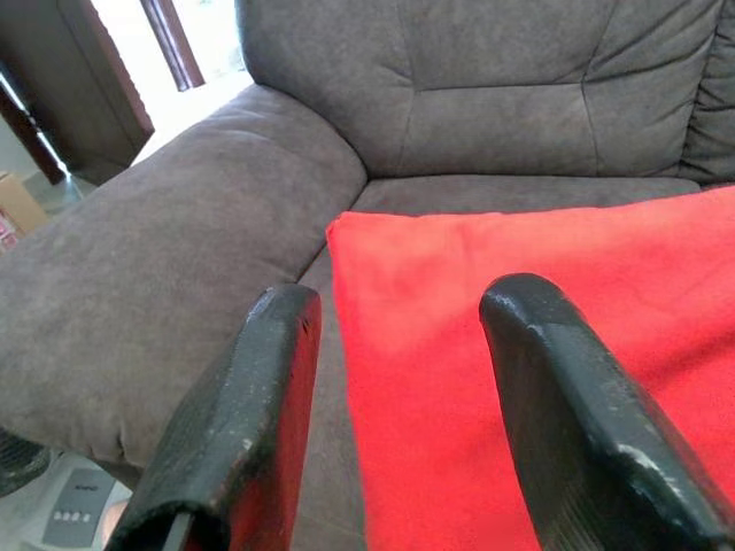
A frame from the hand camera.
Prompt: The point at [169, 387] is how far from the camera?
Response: approximately 399 mm

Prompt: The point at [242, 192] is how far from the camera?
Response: approximately 555 mm

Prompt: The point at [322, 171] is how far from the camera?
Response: approximately 661 mm

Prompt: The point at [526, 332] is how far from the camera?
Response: approximately 77 mm

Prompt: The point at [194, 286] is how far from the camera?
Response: approximately 448 mm

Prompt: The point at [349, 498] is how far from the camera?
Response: approximately 384 mm

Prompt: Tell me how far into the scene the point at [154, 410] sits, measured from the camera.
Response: approximately 388 mm

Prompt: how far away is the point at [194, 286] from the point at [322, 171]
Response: approximately 283 mm

